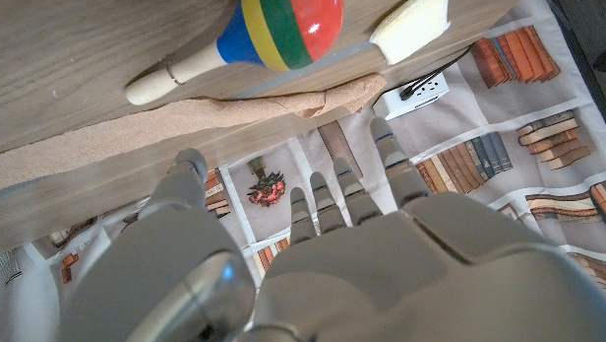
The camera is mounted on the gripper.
Q: Tell me how far into the scene the surface at (112,226) sits, measured from the camera. I need it in inches. Answer in a sentence.
A: It's about 20.5 inches away.
Q: What's the depth to the surface at (299,158)? I need it in inches. Tell me briefly.
A: Looks like 20.8 inches.
Q: I want to know how far the surface at (299,158) is from the surface at (184,80). I need it in inches. Tell me briefly.
A: Best guess: 14.4 inches.
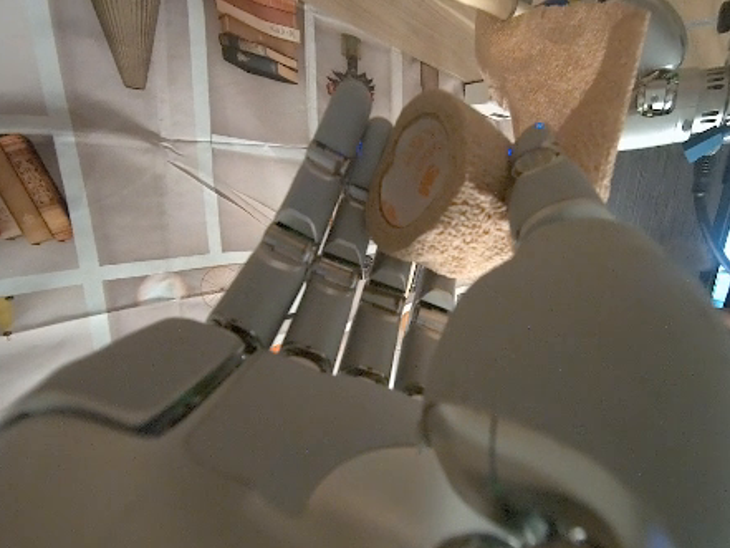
Q: Tell me how far into the scene the surface at (81,111) sits, measured from the camera. I need it in inches. Answer in a sentence.
A: It's about 17.9 inches away.
Q: What's the depth to the surface at (381,201)? I need it in inches. Tell me briefly.
A: Looks like 4.6 inches.
Q: I want to know how far the surface at (0,70) is from the surface at (381,201). I need it in inches. Tell me briefly.
A: Best guess: 19.9 inches.
